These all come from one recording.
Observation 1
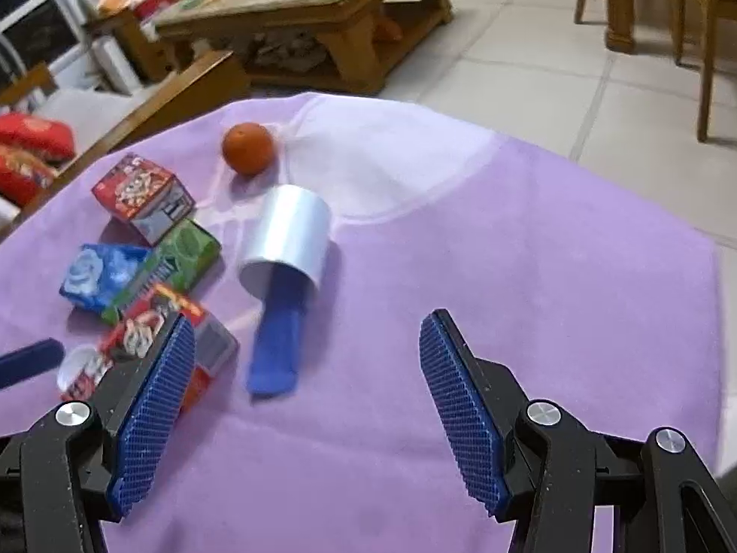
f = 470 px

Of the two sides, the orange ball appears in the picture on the left.
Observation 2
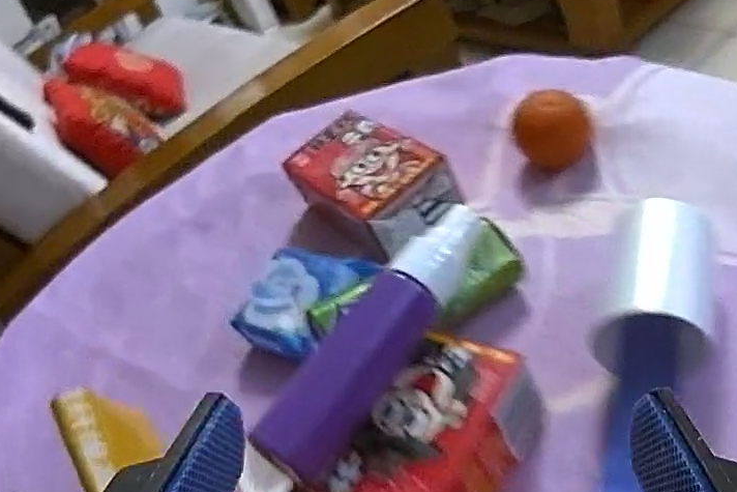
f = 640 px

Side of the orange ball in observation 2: right.
